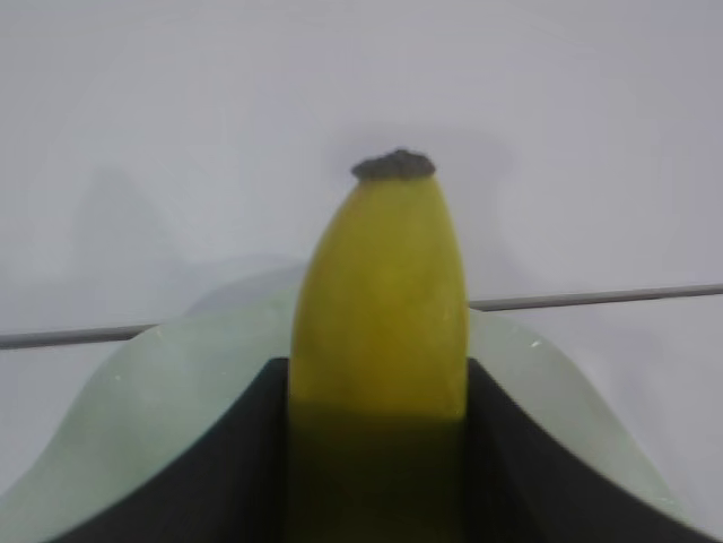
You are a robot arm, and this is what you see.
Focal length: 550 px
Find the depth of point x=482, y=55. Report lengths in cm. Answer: The depth is 33.8 centimeters.
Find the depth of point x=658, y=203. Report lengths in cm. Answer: The depth is 31.2 centimeters.
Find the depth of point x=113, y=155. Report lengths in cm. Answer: The depth is 26.2 centimeters.
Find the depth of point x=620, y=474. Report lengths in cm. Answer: The depth is 23.9 centimeters.
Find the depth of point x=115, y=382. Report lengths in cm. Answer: The depth is 21.7 centimeters.
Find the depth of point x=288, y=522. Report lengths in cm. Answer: The depth is 9.9 centimeters.
